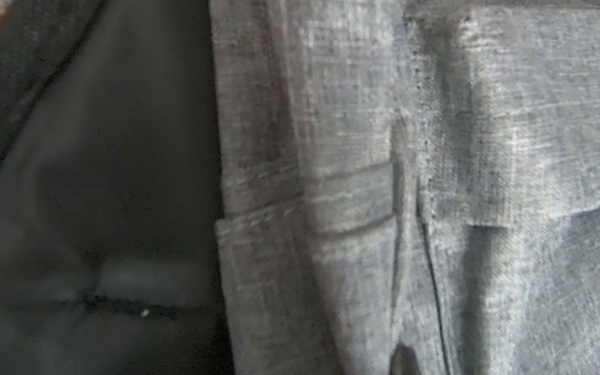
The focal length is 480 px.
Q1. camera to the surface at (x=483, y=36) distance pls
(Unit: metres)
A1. Depth: 0.099 metres.

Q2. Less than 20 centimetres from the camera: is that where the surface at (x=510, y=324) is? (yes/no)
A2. yes

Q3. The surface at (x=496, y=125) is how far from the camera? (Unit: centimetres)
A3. That's 10.3 centimetres.

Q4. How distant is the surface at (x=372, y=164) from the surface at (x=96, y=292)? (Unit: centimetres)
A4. About 5.8 centimetres apart.

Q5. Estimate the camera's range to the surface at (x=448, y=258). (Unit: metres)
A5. Around 0.116 metres.

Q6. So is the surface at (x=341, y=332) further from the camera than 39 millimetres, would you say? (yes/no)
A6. yes

